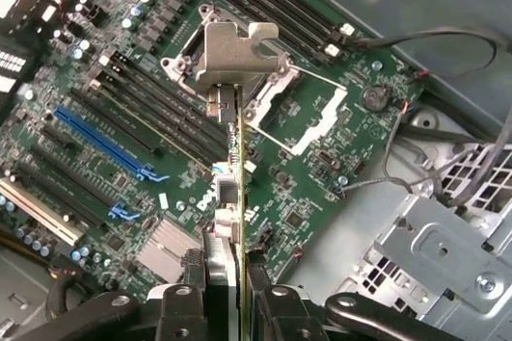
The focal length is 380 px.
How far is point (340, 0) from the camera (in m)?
0.30
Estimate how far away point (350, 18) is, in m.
0.32
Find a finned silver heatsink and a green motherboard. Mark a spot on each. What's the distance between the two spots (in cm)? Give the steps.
Finned silver heatsink: at (164, 252), depth ≈ 32.6 cm
Green motherboard: at (116, 97), depth ≈ 31.0 cm
Gap in the image plane ≈ 13.6 cm
Depth gap = 32.6 - 31.0 = 1.6 cm
Distance = sqrt(gap in the image plane^2 + depth gap^2) = sqrt(13.6^2 + 1.6^2) = 13.7 cm
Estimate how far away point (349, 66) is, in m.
0.32
